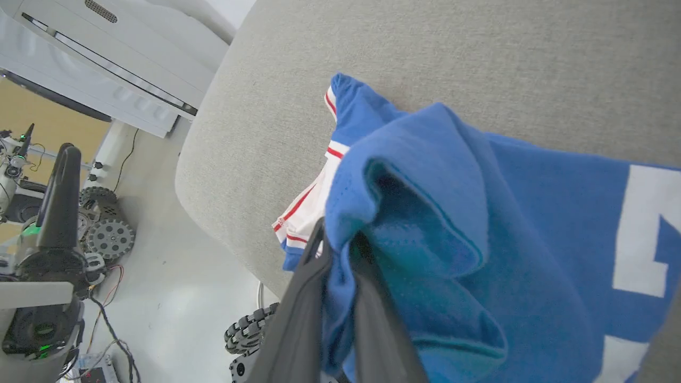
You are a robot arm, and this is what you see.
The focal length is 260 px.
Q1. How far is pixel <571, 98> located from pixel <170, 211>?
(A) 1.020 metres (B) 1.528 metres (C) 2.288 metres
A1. B

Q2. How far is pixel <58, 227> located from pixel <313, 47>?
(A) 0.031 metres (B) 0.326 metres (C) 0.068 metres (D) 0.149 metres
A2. B

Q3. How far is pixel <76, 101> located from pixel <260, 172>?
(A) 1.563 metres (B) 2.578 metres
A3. A

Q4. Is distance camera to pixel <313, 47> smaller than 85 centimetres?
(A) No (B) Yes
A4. B

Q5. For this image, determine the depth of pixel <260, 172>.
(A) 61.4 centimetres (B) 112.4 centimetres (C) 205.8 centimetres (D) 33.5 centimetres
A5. D

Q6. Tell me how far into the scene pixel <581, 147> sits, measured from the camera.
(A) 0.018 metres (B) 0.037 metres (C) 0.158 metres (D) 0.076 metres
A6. C

